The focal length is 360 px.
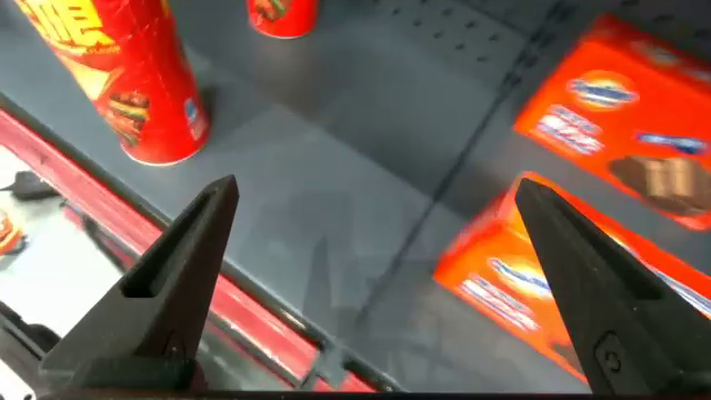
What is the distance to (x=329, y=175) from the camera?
0.30 metres

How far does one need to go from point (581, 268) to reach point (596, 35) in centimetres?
25.5

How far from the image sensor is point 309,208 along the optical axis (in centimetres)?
28.4

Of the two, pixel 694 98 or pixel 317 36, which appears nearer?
pixel 694 98

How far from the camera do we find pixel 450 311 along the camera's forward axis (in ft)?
0.87

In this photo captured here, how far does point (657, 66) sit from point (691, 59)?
0.117 feet

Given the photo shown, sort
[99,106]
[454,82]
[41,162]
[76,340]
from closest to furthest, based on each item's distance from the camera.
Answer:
1. [76,340]
2. [99,106]
3. [41,162]
4. [454,82]

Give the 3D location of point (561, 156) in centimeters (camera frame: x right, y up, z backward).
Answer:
(19.8, 4.2, -34.6)

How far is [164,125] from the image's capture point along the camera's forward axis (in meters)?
0.25

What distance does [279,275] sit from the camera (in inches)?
10.09

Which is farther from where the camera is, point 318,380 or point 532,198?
point 318,380

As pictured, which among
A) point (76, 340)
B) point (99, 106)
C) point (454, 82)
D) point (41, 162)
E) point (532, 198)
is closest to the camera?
point (76, 340)

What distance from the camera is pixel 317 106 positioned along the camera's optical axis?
33.4cm

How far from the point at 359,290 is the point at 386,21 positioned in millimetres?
298

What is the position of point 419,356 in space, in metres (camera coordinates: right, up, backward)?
(0.044, -0.106, -0.246)

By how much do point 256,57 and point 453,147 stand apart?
20.8 cm

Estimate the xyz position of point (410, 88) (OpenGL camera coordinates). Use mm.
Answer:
(56, 112, -364)

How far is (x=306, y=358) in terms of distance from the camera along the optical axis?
246 millimetres

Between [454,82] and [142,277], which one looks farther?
[454,82]

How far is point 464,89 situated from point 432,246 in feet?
0.59

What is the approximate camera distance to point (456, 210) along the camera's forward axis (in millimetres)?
304

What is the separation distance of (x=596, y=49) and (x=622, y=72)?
0.03 meters

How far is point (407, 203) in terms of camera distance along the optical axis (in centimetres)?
30.1
